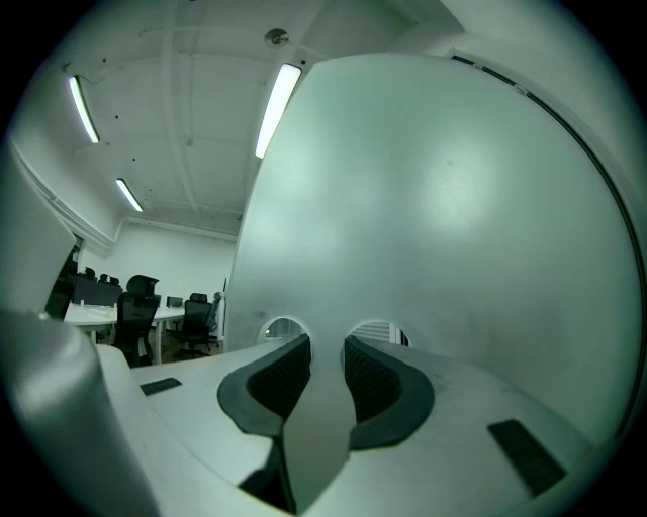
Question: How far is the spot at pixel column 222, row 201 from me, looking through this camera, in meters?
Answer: 3.52 m.

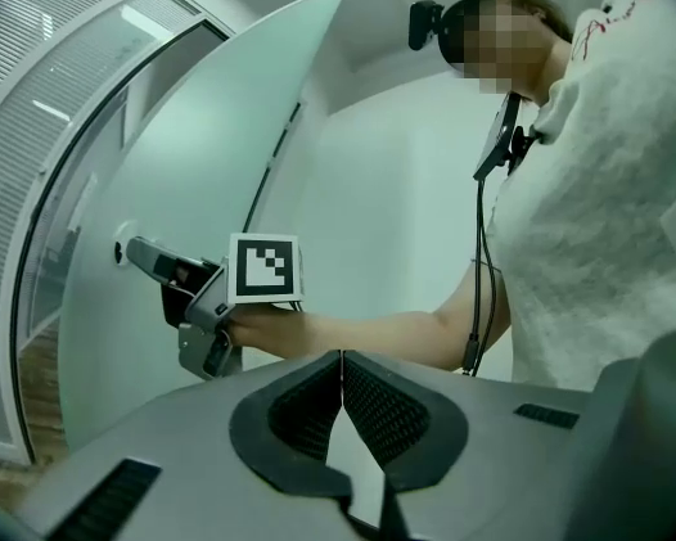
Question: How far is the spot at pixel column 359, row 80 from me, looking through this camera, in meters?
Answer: 1.61 m.

